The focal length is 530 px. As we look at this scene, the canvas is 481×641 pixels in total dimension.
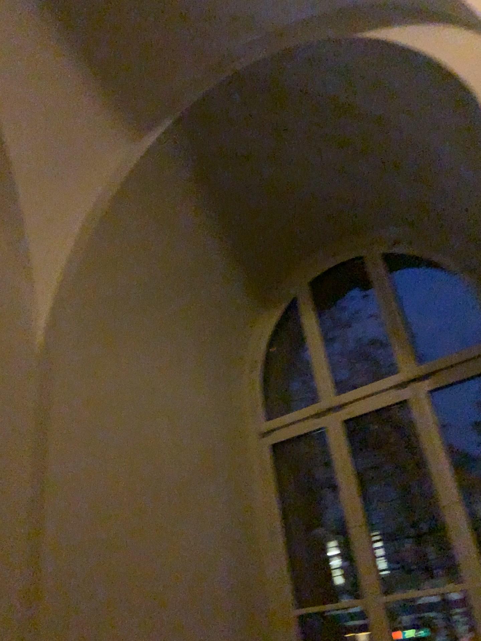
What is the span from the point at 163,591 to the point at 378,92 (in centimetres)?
262

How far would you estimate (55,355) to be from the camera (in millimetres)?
2895

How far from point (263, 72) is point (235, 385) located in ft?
6.75

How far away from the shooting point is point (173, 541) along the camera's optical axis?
288cm

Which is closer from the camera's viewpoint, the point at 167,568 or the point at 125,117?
the point at 167,568

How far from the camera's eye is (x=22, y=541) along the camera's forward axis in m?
2.40

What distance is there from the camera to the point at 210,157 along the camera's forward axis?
122 inches

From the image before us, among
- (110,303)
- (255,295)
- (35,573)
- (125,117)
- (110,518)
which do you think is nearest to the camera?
(35,573)

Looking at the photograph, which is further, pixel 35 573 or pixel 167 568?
pixel 167 568

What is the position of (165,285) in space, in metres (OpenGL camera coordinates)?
(-0.48, 0.18, -3.44)

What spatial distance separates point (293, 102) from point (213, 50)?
1.62ft

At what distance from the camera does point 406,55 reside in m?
2.05

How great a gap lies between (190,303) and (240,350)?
0.56 meters

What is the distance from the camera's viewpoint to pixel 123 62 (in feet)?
9.18

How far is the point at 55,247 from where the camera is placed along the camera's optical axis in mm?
3102

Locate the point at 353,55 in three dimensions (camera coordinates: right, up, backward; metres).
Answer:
(0.49, 1.11, -2.29)

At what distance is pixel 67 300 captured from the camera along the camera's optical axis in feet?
9.90

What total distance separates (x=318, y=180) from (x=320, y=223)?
40 centimetres

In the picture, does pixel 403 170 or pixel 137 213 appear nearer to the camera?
pixel 403 170

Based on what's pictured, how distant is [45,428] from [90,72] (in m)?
1.86

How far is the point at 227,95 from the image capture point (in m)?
2.81

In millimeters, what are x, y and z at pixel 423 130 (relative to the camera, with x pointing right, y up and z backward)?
(806, 804, -2334)

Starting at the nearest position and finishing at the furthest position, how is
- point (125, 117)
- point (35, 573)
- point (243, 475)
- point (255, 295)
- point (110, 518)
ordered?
point (35, 573)
point (110, 518)
point (125, 117)
point (243, 475)
point (255, 295)
